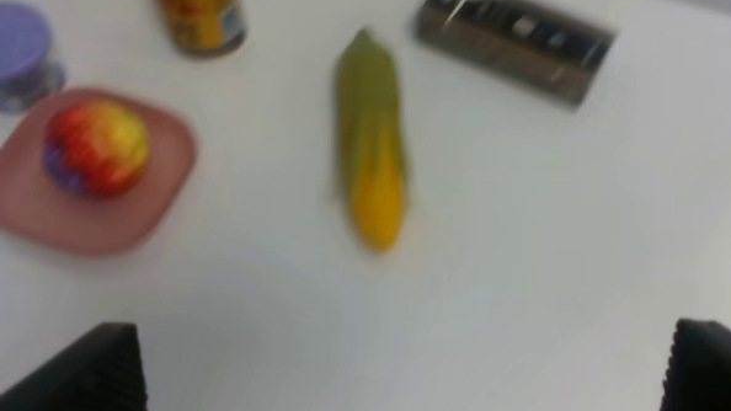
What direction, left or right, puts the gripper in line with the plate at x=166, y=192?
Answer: Left.
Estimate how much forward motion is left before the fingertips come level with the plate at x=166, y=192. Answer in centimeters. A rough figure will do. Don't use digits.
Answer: Thirty-eight centimetres.
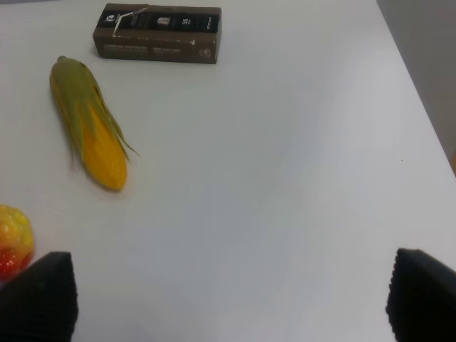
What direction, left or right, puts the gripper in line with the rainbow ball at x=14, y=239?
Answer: Left.
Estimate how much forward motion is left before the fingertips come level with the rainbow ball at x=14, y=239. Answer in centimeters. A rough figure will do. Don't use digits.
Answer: Nineteen centimetres.
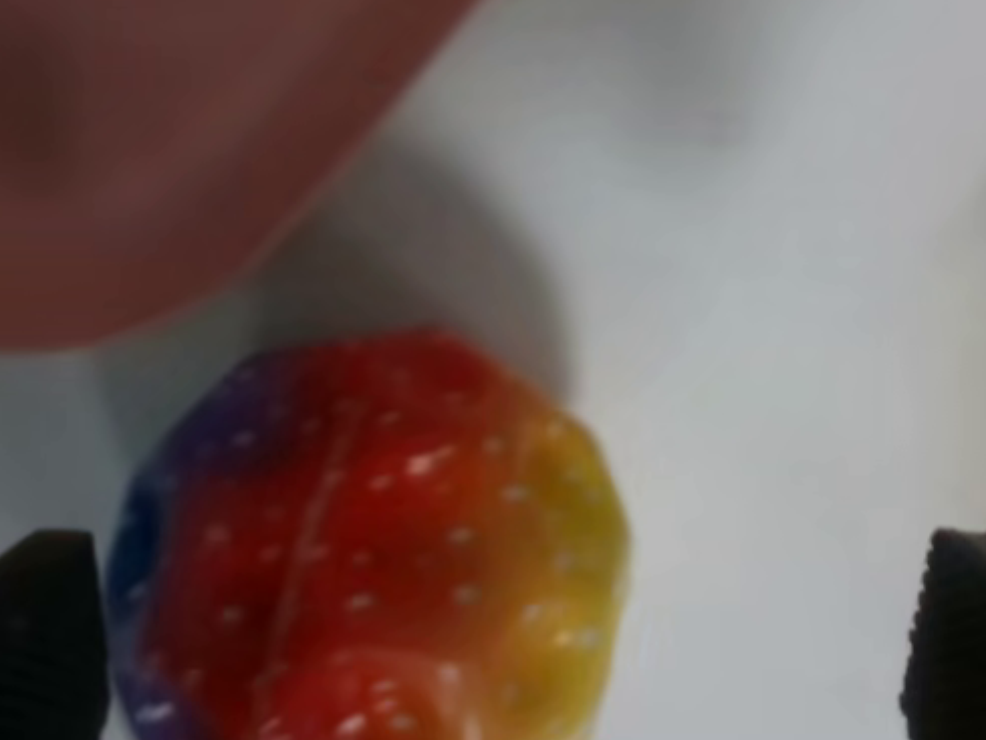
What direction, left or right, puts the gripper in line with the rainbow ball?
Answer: Left.
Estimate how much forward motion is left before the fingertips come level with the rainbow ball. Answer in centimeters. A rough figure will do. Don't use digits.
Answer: One centimetre.
